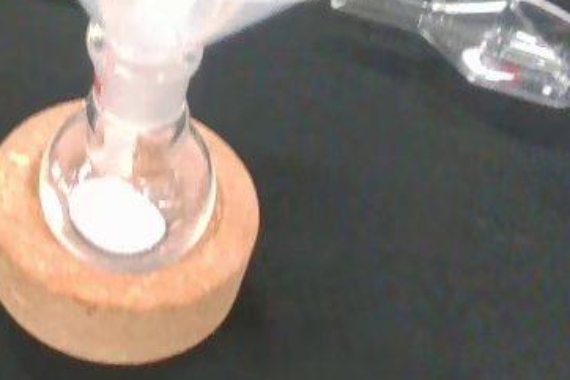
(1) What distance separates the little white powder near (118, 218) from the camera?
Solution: 262 mm
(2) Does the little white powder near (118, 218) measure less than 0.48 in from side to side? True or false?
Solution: false
